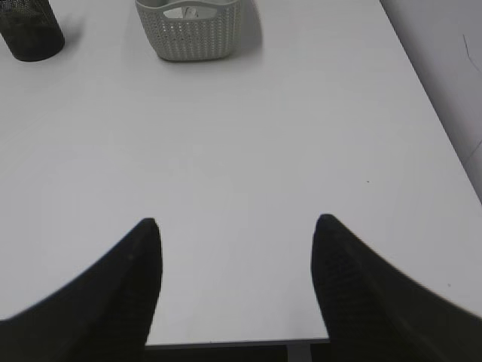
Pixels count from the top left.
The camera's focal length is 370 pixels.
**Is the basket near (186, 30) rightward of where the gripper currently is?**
nope

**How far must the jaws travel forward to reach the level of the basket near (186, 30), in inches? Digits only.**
16.6

